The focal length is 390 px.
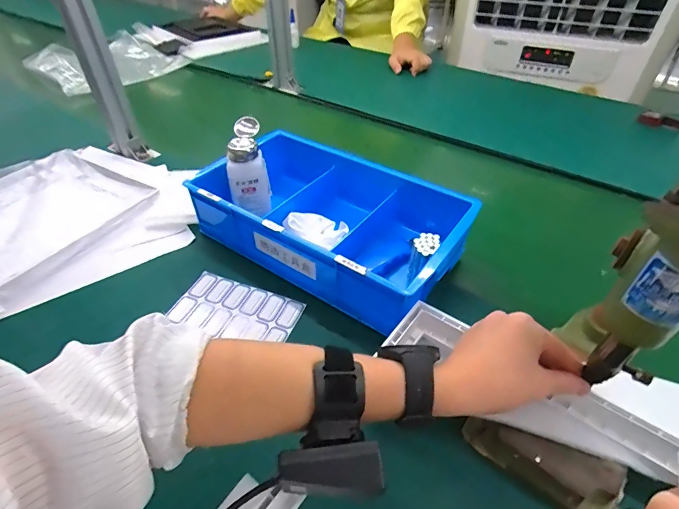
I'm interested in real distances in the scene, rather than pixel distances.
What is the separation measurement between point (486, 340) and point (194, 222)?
17.78 inches

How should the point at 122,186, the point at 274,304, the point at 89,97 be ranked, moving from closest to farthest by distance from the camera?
the point at 274,304 < the point at 122,186 < the point at 89,97

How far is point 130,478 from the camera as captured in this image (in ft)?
0.682

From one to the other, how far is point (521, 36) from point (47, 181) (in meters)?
1.215

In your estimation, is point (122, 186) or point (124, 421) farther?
point (122, 186)

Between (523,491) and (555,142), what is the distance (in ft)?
3.160

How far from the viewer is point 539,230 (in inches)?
44.67

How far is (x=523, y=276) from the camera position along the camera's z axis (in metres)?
1.187

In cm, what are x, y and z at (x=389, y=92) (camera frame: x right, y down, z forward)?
(14.3, -46.4, 112.0)

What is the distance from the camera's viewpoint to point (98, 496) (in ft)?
0.651

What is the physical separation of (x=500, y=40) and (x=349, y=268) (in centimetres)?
105.1

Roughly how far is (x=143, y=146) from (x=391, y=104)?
65.6 centimetres

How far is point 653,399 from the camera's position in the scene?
36.0 cm

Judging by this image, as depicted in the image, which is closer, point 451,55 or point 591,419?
point 591,419

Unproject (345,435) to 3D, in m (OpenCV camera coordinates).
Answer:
(0.004, 0.125, 0.269)

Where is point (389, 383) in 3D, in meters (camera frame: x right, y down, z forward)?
(0.036, 0.093, 0.283)

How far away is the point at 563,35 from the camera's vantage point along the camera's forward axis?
1081 millimetres

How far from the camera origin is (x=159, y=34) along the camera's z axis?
1201 millimetres

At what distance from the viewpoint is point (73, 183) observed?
692mm

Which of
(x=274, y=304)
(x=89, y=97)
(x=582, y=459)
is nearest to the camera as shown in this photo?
(x=582, y=459)

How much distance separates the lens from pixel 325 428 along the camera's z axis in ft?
0.874

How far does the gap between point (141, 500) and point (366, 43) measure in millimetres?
1537

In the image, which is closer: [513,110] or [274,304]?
[274,304]
